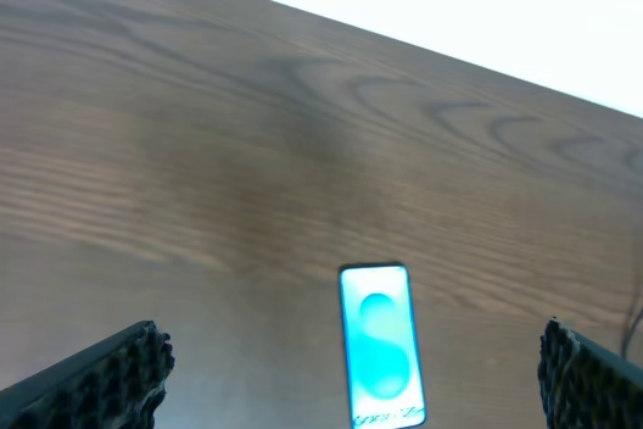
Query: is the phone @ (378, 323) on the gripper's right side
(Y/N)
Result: Y.
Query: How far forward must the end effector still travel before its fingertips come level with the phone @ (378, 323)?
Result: 9.4 inches.
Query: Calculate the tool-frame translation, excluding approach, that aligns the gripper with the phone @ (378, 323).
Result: 0.8 inches right, 8.2 inches down.
